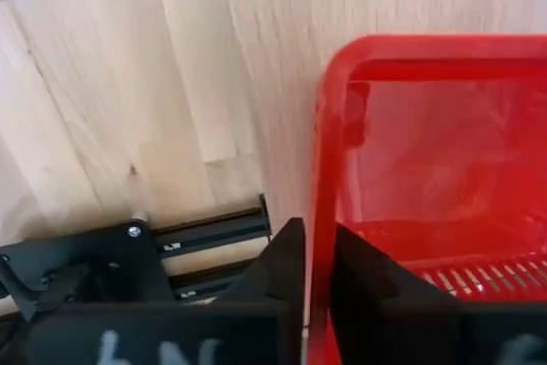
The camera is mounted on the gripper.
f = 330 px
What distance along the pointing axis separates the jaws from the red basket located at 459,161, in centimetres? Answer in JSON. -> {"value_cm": 13}
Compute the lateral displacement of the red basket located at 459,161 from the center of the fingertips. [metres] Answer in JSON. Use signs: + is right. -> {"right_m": 0.12}
